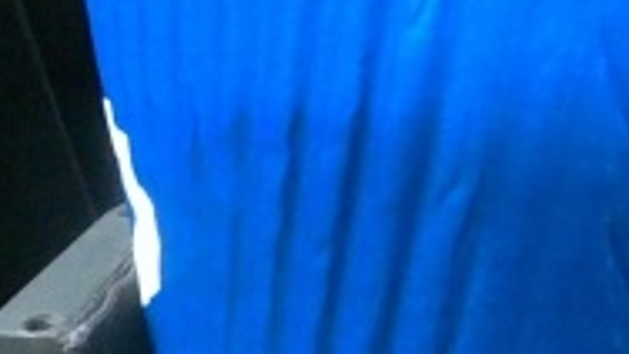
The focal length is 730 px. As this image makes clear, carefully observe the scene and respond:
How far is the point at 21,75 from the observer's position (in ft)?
3.837

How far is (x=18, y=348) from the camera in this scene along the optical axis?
0.224 ft

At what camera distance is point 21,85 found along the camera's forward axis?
117.0 cm

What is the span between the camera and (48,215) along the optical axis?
121.9cm

